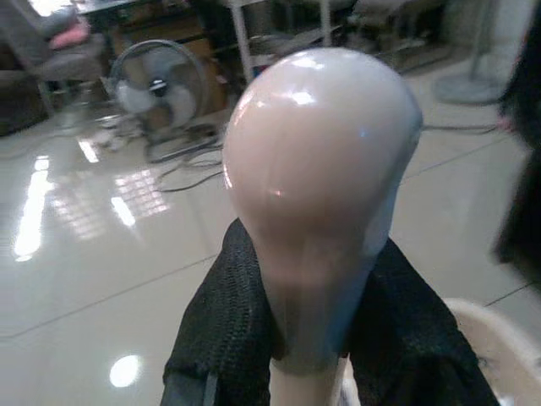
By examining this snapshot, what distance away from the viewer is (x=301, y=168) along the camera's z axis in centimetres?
6.8

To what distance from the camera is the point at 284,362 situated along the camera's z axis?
7.8cm

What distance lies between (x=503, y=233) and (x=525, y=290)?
147 mm

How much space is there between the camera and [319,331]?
6.7 centimetres

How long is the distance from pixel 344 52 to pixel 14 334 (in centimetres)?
125.2

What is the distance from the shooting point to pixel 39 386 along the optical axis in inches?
33.80

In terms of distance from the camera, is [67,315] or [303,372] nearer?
[303,372]

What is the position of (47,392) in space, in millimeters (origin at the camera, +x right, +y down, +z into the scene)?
(-556, 463, 845)

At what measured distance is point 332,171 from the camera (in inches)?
2.65

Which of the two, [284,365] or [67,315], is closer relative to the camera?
[284,365]

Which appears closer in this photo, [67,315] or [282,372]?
[282,372]

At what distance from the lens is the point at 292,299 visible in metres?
0.061

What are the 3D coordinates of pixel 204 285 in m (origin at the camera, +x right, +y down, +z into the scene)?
(-0.015, 0.018, 0.075)

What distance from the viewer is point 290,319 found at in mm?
64

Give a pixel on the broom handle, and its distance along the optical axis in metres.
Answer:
(318,168), 0.067 metres

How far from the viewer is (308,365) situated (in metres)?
0.079
